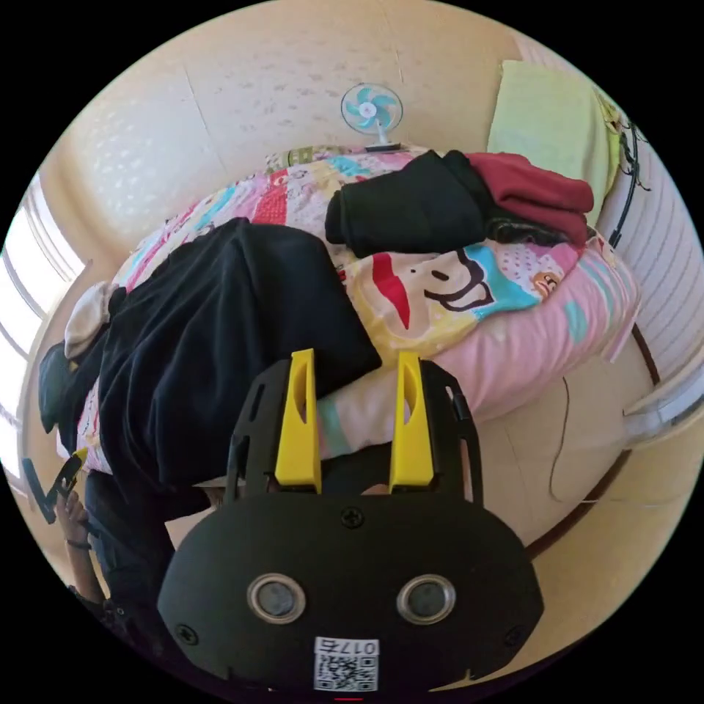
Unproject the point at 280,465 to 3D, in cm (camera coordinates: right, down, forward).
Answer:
(-2.4, 3.6, 6.2)

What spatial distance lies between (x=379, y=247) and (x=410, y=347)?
7.39 inches

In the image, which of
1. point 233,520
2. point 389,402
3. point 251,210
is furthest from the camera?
point 251,210

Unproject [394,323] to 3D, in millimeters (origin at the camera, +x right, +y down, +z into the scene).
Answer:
(48, -40, 222)

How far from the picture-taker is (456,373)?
200mm

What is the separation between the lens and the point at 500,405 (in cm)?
22.8

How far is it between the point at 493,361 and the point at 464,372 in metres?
0.044

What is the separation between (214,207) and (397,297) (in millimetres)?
1196

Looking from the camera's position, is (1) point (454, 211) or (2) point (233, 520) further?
(1) point (454, 211)

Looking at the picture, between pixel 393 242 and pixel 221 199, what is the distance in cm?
129.9

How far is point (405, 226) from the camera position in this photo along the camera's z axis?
276 mm

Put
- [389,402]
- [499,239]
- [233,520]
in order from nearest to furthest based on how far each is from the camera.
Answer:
[233,520], [389,402], [499,239]

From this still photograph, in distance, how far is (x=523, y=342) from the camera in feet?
0.655

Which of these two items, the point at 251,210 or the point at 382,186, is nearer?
the point at 382,186

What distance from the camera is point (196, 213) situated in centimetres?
81.3

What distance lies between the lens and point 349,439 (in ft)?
0.629

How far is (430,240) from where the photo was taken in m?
0.274

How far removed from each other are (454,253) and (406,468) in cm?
32.2

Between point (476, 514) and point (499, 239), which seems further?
point (499, 239)

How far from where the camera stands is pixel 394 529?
41mm

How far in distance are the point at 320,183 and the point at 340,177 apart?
9.9cm

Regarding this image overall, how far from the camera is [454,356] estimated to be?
204mm

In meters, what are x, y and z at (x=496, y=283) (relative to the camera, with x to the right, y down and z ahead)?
(0.199, -0.104, 0.229)
